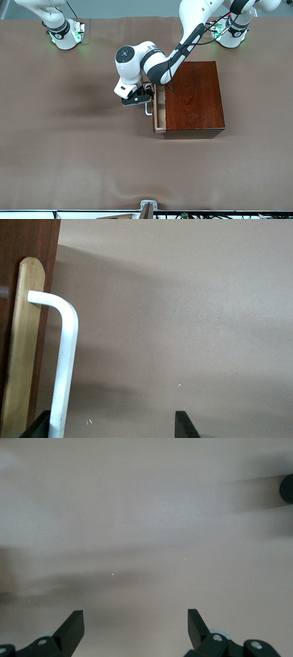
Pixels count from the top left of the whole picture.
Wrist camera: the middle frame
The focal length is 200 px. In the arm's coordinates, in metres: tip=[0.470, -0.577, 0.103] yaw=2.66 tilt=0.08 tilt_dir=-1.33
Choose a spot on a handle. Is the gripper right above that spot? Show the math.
Handle: pixel (64, 369)
Where the gripper would land: (125, 388)
Error right in the image ≈ -0.025 m
Error up in the image ≈ 0.049 m
Image right, in the arm's axes = (cos(yaw), sin(yaw)) = (cos(2.66), sin(2.66)) = (-0.886, 0.463)
Image up, in the arm's axes = (-sin(yaw), cos(yaw)) = (-0.463, -0.886)
Move = error right * image right + error up * image up = -0.025 * (-0.886, 0.463) + 0.049 * (-0.463, -0.886) = (-0.001, -0.055) m
Goal = tip + move = (0.470, -0.577) + (-0.001, -0.055) = (0.469, -0.632) m
Distance to move = sqrt((-0.001)^2 + (-0.055)^2) = 0.055 m
Lined up (within 0.02 m)? 0.055 >= 0.02, so no
